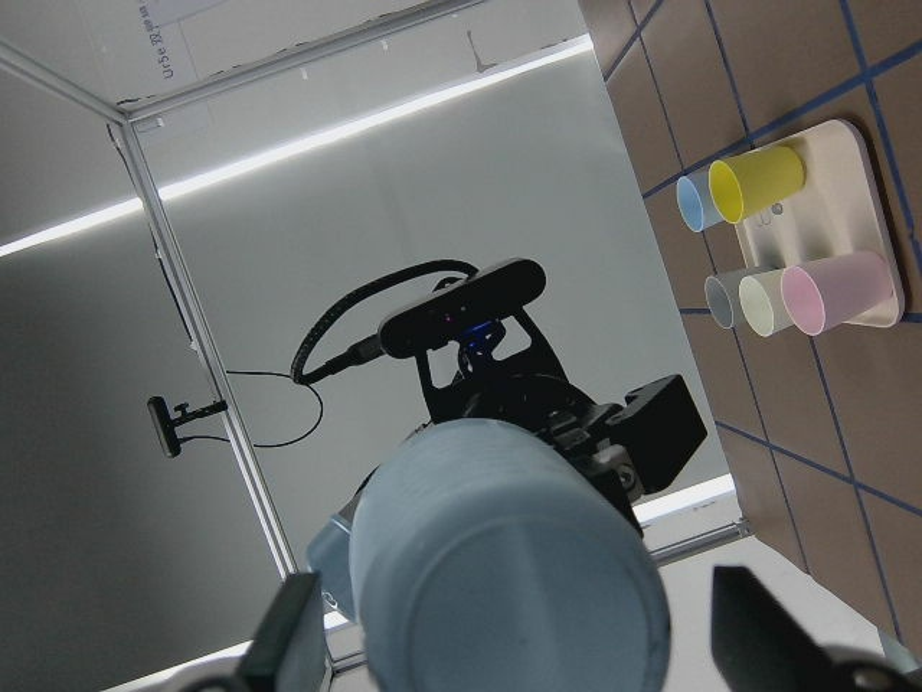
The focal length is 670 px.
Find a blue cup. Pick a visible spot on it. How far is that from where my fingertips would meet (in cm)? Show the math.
Where the fingertips would meet: at (513, 587), depth: about 16.0 cm
Blue cup: at (693, 193), depth: about 88.3 cm
Ahead = object depth - fingertip depth = 88.3 - 16.0 = 72.3 cm
Right of the fingertips: about 29.1 cm
Down from the fingertips: about -25.8 cm
Distance = sqrt(ahead^2 + right^2 + down^2) = sqrt(72.3^2 + 29.1^2 + (-25.8)^2) = 82.1 cm
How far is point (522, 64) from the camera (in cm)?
207.3
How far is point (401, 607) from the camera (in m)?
0.160
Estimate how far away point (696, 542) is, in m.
1.391
